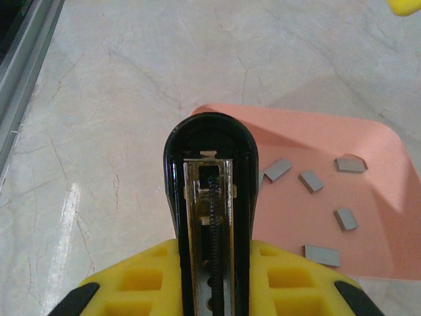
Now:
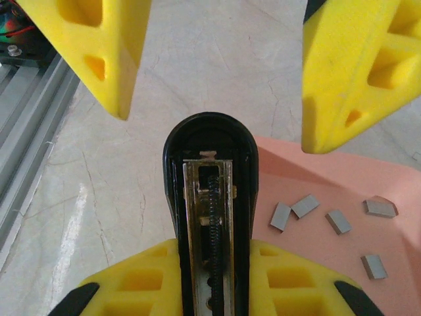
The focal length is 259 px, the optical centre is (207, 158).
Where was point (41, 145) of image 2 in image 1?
[7, 136]
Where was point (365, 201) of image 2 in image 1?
[336, 160]
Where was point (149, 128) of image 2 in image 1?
[118, 108]
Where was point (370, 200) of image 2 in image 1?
[340, 158]
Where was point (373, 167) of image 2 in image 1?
[340, 125]
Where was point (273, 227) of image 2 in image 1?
hidden
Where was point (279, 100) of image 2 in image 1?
[248, 70]
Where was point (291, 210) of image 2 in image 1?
[264, 174]
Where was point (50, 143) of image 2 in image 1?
[16, 133]
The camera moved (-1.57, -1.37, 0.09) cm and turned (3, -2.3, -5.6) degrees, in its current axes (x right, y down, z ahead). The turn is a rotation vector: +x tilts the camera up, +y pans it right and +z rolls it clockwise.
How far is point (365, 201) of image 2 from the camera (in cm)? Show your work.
Same point in image 1: (336, 160)
Lens distortion: small
Without the rotation = (336, 160) rotated by (-3, 2.3, 5.6) degrees = (348, 187)
Parallax in x = 348 - 365 = -17 px
Pixels from centre = 348 - 207 = 141 px
Depth = (focal length * move right - pixels from centre * move ahead) / parallax = (259 * (-1.57) - 141 * 0.09) / (-17) = (-406.63 - 12.69) / (-17) = -419.32 / (-17) = 24.7 cm
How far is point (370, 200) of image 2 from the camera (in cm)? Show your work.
Same point in image 1: (340, 158)
Lens distortion: small
Without the rotation = (340, 158) rotated by (-3, 2.3, 5.6) degrees = (352, 186)
Parallax in x = 352 - 370 = -18 px
Pixels from centre = 352 - 207 = 145 px
Depth = (focal length * move right - pixels from centre * move ahead) / parallax = (259 * (-1.57) - 145 * 0.09) / (-18) = (-406.63 - 13.05) / (-18) = -419.68 / (-18) = 23.3 cm
